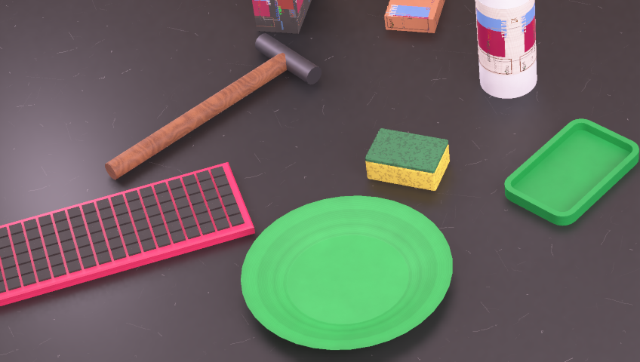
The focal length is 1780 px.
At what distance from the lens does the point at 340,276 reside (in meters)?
2.151

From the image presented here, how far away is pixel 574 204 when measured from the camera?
2.200 metres

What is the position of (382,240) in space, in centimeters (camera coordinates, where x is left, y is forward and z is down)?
(-7.6, 218.7, 7.4)

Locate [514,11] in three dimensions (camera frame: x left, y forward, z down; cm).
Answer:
(-24.7, 226.3, -21.5)

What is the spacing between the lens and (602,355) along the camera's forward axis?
2023 millimetres

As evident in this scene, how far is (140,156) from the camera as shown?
2.326 m

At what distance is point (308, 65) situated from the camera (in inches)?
95.04

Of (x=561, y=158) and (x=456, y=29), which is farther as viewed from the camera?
(x=456, y=29)

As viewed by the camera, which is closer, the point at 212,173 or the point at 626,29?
the point at 212,173

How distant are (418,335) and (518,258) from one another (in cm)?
16.9

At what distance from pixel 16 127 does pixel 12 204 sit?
15.3 centimetres

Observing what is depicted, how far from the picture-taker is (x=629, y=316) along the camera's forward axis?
206.1cm

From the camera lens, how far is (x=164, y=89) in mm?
2450

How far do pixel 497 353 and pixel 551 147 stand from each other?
341 millimetres

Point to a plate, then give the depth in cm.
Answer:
[346,272], 215.4 cm

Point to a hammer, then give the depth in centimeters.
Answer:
[218,102], 238.3 centimeters

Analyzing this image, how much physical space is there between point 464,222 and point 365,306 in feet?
0.600

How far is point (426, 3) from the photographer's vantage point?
2.486 metres

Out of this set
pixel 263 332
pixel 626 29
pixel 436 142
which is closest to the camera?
pixel 263 332
